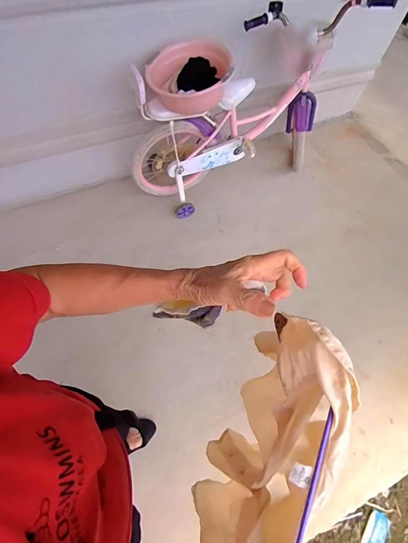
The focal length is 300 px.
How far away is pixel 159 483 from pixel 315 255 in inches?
46.59

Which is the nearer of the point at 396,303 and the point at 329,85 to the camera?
the point at 396,303

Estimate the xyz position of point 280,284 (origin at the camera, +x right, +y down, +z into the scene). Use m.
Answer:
(0.089, 0.015, 0.351)

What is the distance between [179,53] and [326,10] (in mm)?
808

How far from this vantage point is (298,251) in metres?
1.510

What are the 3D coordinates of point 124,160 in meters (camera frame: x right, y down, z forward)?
(-0.422, -0.587, 1.592)

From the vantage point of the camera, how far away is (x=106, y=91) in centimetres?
132.4

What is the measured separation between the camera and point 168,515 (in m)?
1.053

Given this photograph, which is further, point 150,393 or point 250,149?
point 250,149

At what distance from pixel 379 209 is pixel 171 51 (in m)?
1.350

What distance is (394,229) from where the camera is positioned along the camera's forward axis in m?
1.639

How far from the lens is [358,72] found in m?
1.814

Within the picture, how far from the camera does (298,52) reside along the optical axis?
1.532 metres

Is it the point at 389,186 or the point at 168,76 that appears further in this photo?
the point at 389,186

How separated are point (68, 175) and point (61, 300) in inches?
54.63

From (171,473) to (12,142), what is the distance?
148.1cm

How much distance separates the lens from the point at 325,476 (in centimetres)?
26.4

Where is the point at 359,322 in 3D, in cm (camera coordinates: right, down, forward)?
(72.1, 23.6, 139.5)

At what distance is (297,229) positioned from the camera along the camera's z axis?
1545mm

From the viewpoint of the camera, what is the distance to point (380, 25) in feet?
5.158

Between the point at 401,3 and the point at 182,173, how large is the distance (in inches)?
55.64

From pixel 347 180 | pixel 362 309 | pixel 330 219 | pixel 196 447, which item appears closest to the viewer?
pixel 196 447

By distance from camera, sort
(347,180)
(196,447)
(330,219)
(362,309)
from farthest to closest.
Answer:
(347,180) → (330,219) → (362,309) → (196,447)
